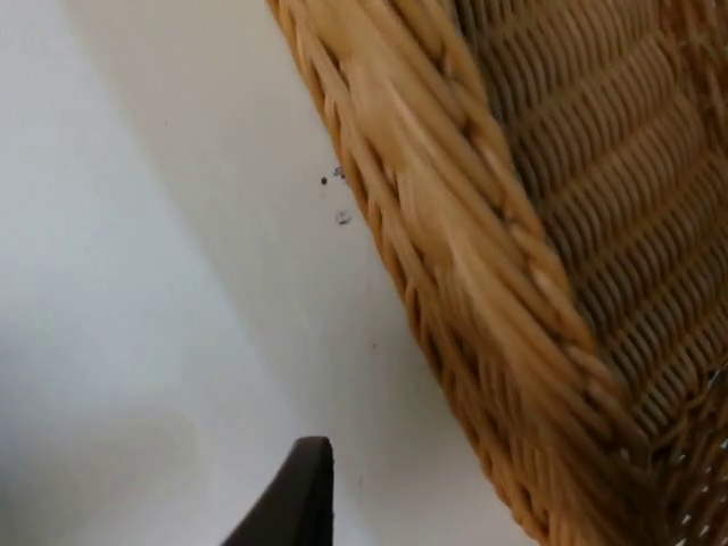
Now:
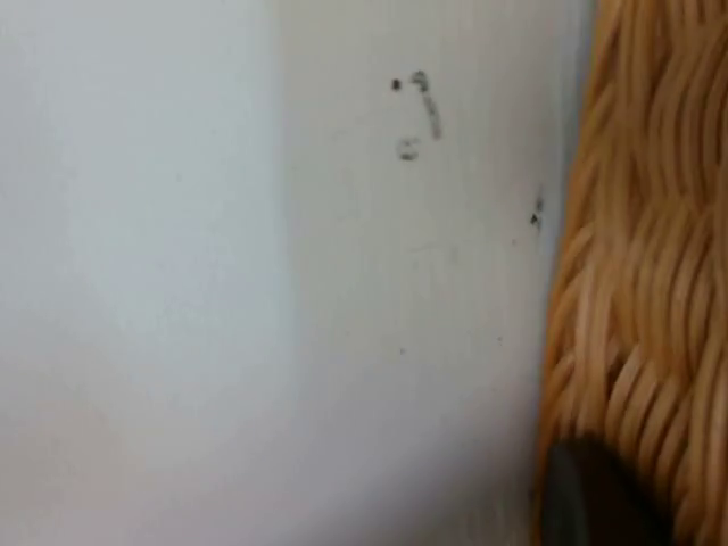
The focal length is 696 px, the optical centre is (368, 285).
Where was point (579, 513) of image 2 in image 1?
on the gripper
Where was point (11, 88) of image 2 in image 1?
[113, 245]
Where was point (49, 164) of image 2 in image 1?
[143, 282]
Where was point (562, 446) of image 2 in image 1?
on the gripper
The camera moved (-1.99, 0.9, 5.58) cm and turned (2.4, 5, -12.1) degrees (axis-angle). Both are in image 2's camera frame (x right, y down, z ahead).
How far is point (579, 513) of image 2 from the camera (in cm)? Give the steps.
In image 1: it moves with the camera, so can't triangulate
Depth ≈ 9.0 cm
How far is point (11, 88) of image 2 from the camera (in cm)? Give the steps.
In image 1: (113, 245)
Lens distortion: small
Corrected for the turn = (113, 245) rotated by (-2.4, -5, 12.1) degrees = (55, 212)
Parallax in y = 212 − 88 = 124 px
Pixels from centre = 212 − 285 = -73 px
Depth = (focal length × move down − pixels from centre × move ahead) / parallax = (696 × 0.9 − (-73) × 5.58) / 124 = (626.4 − (-407.34)) / 124 = 1033.74 / 124 = 8.3 cm
